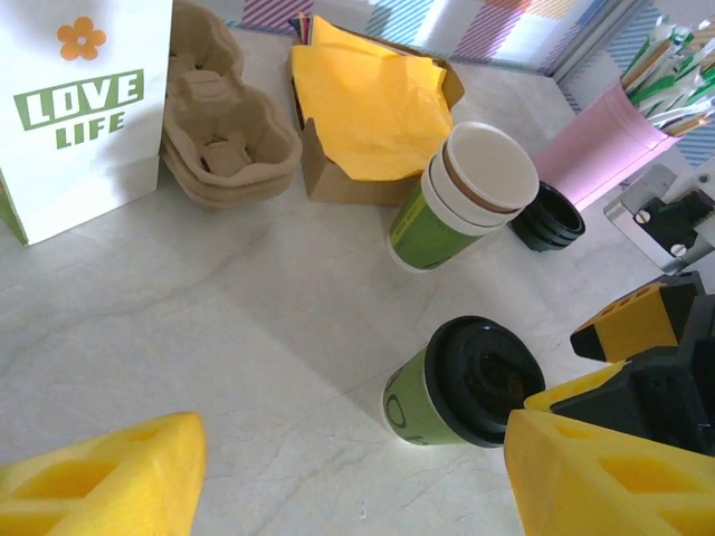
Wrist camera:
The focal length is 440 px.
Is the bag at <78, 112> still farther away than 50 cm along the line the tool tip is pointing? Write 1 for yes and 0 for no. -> 0
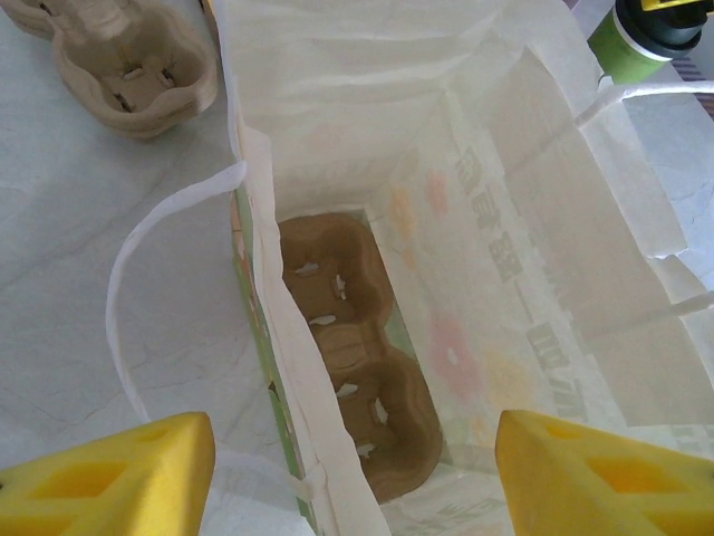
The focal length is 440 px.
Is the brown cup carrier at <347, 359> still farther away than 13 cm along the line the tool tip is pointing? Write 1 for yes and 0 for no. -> 1
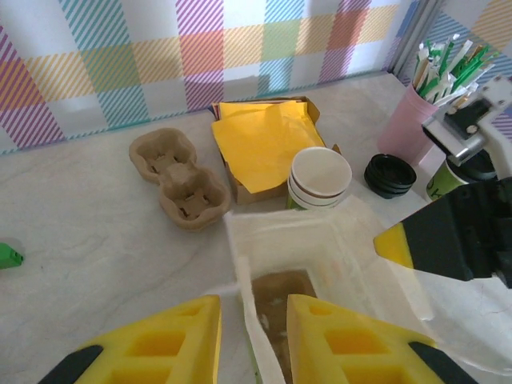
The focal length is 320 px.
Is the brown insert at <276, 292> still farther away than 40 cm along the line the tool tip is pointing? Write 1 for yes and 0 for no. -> 0
